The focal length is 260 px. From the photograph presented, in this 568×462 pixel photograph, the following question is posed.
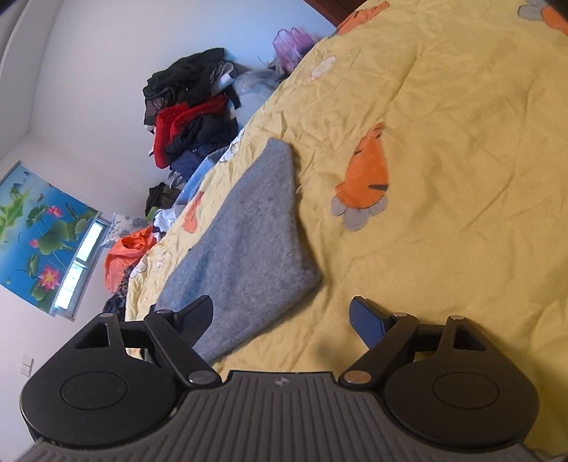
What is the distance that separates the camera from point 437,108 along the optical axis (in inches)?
5.90

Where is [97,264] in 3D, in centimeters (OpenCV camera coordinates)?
(-174.5, 25.6, 208.3)

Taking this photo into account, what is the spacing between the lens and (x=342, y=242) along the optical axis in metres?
0.182

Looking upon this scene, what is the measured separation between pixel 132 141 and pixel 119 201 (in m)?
0.703

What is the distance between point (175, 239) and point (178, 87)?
149.3 centimetres

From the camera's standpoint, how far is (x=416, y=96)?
174 mm

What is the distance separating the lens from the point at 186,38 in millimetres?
1626

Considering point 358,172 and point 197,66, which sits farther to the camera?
point 197,66

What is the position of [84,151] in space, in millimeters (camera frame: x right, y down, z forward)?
(-2240, -994, 2300)

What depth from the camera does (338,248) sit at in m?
0.183

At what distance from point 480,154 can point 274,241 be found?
0.598 feet

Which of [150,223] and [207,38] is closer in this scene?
[207,38]

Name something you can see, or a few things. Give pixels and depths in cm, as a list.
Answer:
- purple bag [291, 43]: 147.5 cm
- orange bag [124, 256]: 103.7 cm

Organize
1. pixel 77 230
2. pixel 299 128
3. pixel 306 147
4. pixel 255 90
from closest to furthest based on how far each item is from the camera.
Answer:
pixel 306 147
pixel 299 128
pixel 255 90
pixel 77 230

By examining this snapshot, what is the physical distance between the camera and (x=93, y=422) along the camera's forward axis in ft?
0.107

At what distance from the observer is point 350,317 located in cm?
13.8

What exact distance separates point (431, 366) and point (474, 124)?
14.6 cm

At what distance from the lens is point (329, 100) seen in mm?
304
